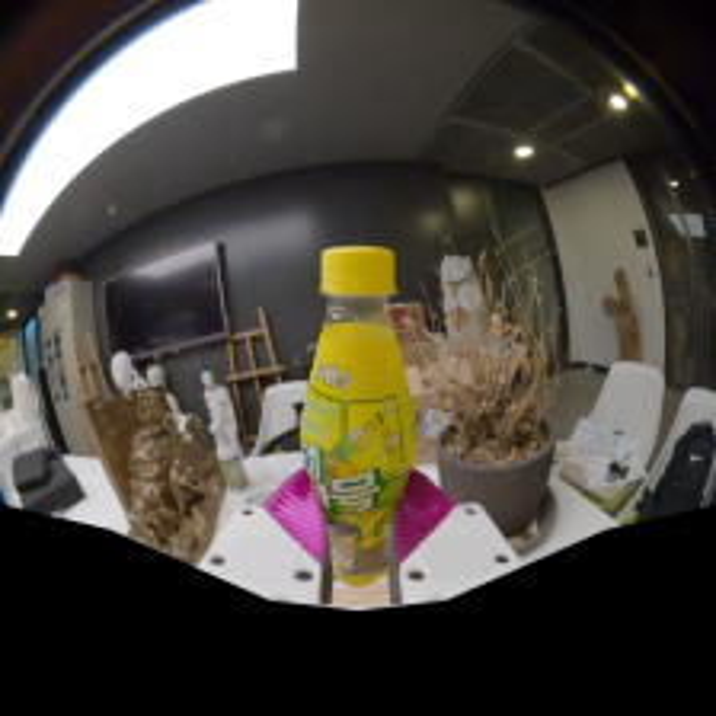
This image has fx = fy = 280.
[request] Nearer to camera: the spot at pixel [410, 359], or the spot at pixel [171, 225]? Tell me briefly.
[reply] Pretty sure it's the spot at pixel [410, 359].
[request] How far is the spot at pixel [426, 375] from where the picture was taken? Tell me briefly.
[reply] Depth: 0.71m.
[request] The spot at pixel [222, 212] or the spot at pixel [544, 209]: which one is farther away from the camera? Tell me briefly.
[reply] The spot at pixel [544, 209] is more distant.
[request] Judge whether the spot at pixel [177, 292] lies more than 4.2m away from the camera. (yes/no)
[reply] No
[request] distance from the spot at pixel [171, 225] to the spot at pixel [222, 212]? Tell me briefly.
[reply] Roughly 0.60m in a straight line.
